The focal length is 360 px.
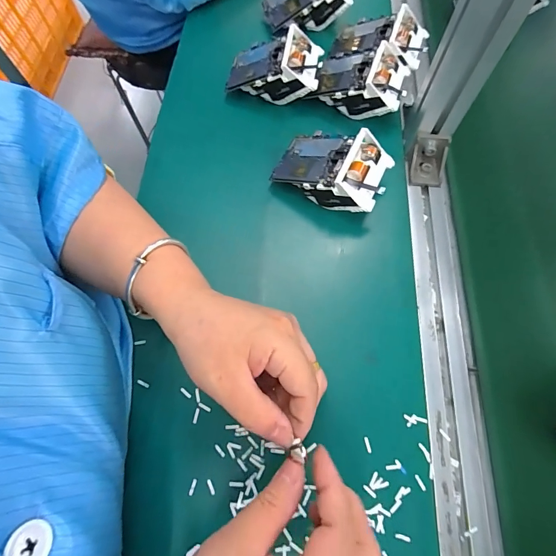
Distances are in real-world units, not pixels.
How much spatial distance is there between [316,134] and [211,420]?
30.4cm

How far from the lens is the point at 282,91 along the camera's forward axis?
0.408 meters

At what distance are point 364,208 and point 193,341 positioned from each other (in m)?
0.215

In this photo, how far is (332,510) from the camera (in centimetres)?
19.9

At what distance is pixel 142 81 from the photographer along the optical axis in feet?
2.796

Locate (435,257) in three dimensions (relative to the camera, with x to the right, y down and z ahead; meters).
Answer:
(0.169, -0.024, 0.378)

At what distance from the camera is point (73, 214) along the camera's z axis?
0.877 feet

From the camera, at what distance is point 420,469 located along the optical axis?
30.7 centimetres

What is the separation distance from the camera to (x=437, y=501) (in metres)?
0.299

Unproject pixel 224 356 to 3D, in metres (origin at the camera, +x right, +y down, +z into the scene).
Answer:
(-0.030, 0.043, 0.210)

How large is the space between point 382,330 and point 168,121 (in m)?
0.363

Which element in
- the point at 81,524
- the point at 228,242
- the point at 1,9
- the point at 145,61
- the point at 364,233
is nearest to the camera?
the point at 81,524

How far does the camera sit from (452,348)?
0.346m

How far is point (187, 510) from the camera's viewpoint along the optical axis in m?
0.302

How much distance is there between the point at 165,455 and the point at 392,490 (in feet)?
0.613

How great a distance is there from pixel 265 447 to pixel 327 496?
12.2 centimetres

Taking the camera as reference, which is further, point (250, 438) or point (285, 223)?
point (285, 223)

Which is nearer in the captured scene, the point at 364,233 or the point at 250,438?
the point at 250,438

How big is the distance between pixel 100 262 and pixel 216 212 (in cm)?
16.9

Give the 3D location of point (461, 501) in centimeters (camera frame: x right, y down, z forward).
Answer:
(15.1, 18.0, 31.0)

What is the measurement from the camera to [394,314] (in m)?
0.355

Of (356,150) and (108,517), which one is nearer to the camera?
(108,517)

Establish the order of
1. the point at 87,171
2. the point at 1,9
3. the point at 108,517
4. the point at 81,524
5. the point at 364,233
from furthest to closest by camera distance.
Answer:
the point at 1,9 → the point at 364,233 → the point at 87,171 → the point at 108,517 → the point at 81,524
